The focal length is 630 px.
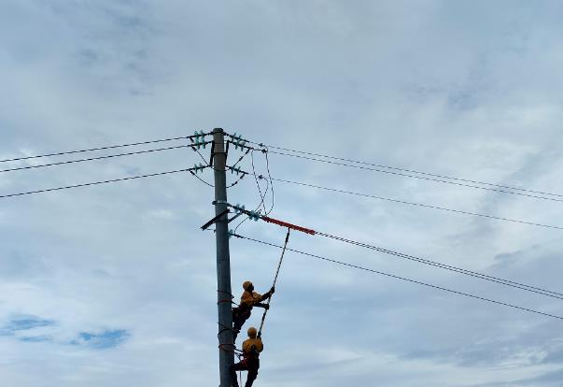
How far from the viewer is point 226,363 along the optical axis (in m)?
13.4

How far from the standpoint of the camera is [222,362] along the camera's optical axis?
13445mm

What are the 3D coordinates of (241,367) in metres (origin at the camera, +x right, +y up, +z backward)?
(-0.87, -3.78, -13.61)

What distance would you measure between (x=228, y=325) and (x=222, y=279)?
1040 mm

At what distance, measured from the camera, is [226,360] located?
13.5 metres

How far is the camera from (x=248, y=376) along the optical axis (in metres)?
13.9

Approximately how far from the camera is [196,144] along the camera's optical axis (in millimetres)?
15719

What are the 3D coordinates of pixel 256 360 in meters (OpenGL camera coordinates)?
(-0.56, -3.68, -13.84)

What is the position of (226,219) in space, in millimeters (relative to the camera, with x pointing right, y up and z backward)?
(-1296, -604, -14750)

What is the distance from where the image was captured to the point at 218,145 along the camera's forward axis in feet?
50.4

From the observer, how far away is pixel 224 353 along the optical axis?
13.5 metres

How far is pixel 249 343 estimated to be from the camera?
46.0 ft

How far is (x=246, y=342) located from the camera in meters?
14.1

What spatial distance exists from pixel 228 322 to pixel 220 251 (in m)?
1.63
